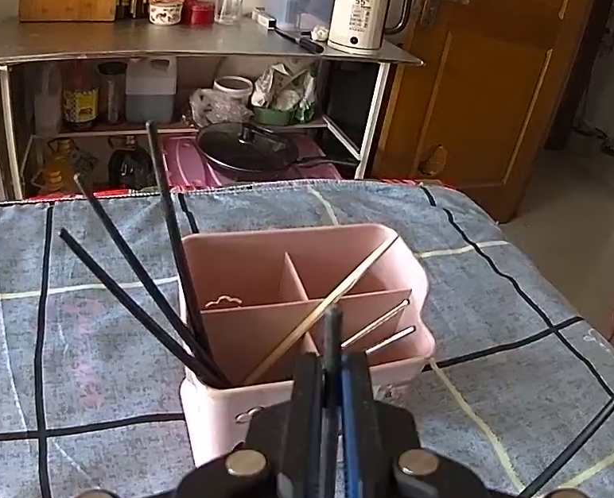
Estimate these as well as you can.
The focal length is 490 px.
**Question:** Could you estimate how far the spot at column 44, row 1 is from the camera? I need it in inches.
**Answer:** 45.5in.

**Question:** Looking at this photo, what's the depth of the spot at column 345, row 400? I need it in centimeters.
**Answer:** 10.2cm.

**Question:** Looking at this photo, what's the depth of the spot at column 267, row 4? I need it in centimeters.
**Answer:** 138.0cm.

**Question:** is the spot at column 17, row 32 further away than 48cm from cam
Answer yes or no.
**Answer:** Yes.

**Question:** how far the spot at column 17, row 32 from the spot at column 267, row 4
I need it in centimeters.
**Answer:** 75.5cm.

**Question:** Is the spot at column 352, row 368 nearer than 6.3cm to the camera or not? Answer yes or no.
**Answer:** No.

